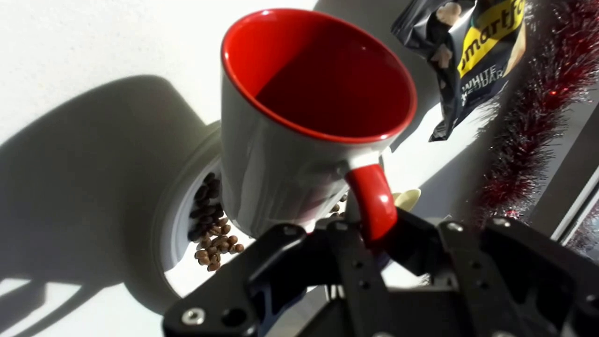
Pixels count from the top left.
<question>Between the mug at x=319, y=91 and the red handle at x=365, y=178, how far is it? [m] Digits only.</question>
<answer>0.069</answer>
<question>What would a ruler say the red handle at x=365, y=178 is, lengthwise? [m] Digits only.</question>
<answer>0.027</answer>
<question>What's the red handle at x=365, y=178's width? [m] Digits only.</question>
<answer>0.013</answer>
